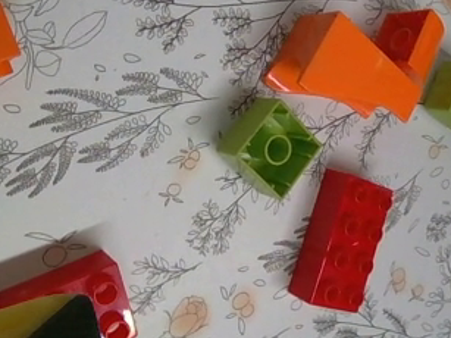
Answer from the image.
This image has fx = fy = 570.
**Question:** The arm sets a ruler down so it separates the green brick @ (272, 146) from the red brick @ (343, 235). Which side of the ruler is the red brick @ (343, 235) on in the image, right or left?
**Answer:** right

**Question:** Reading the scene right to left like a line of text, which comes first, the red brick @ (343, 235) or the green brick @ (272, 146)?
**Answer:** the red brick

